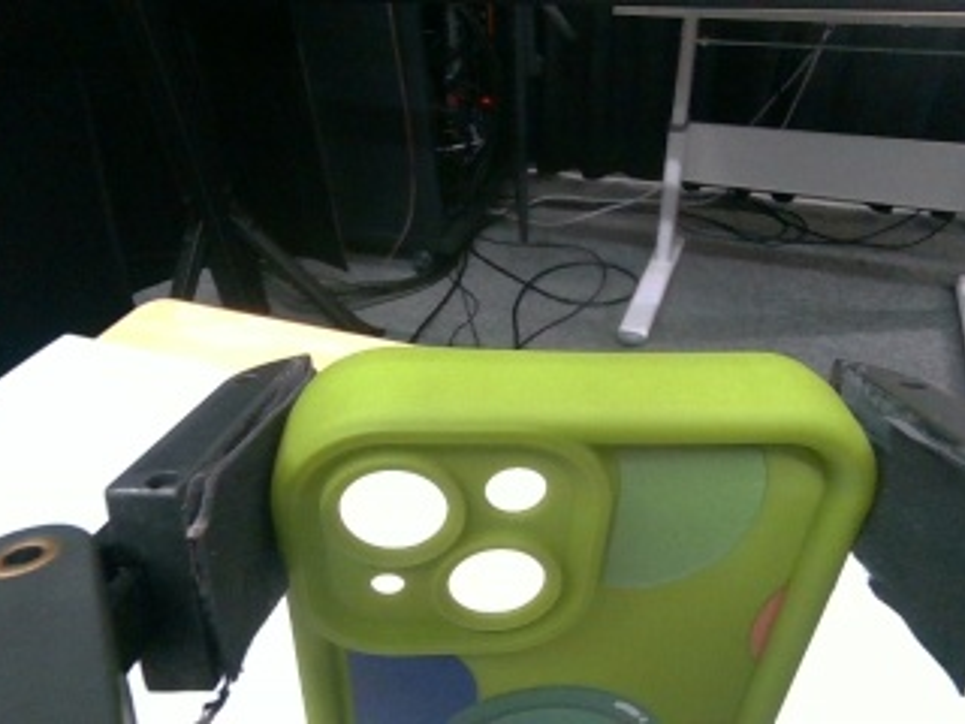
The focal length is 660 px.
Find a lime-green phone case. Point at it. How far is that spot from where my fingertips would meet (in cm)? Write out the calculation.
Where the fingertips would meet: at (551, 399), depth ≈ 11.2 cm
Lime-green phone case: at (568, 520), depth ≈ 7.7 cm
Forward = object depth − fingertip depth = 7.7 − 11.2 = -3.5 cm
Right of the fingertips ≈ -0.1 cm
Down from the fingertips ≈ 1.2 cm
Total distance = √(forward² + right² + down²) = √((-3.5)² + (-0.1)² + 1.2²) = 3.7 cm
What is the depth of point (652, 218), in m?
2.019
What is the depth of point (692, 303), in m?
1.683
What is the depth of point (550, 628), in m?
0.083
